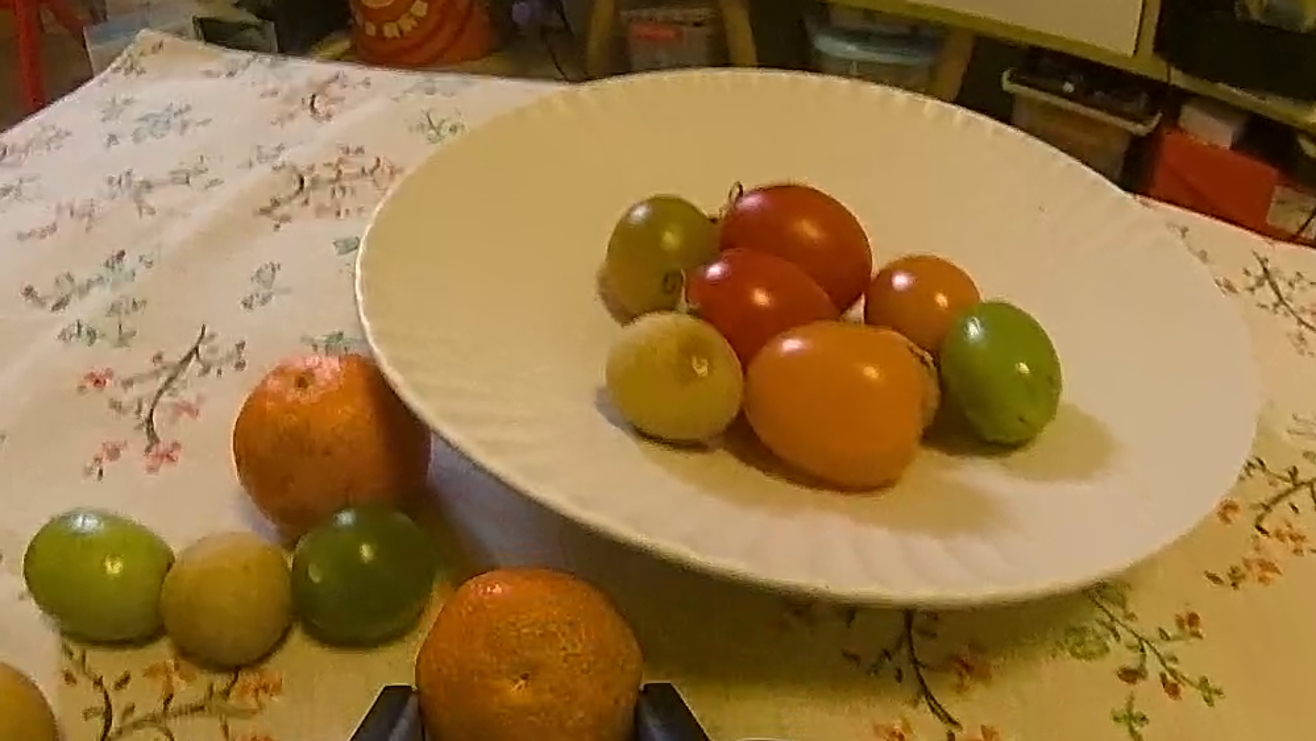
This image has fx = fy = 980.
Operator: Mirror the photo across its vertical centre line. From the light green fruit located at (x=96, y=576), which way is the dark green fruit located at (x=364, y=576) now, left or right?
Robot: left
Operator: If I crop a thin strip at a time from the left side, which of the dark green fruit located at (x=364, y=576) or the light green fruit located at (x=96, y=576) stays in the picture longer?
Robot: the dark green fruit
